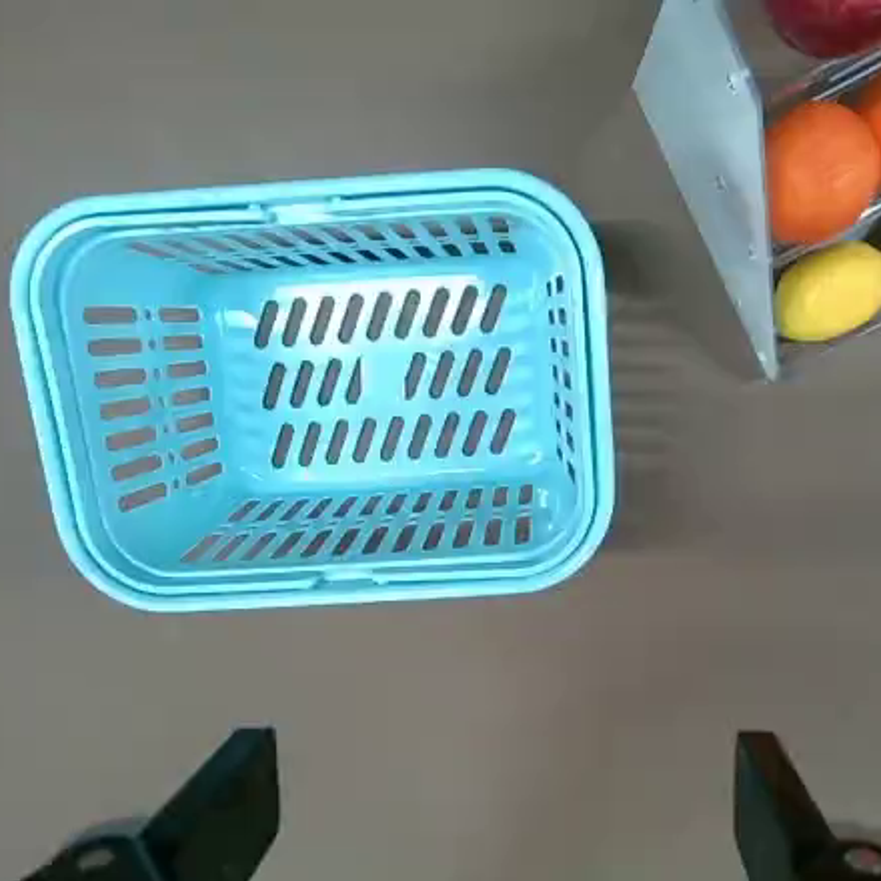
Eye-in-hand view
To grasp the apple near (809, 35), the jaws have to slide right.
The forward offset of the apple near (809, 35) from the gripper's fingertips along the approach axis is 21.5 cm.
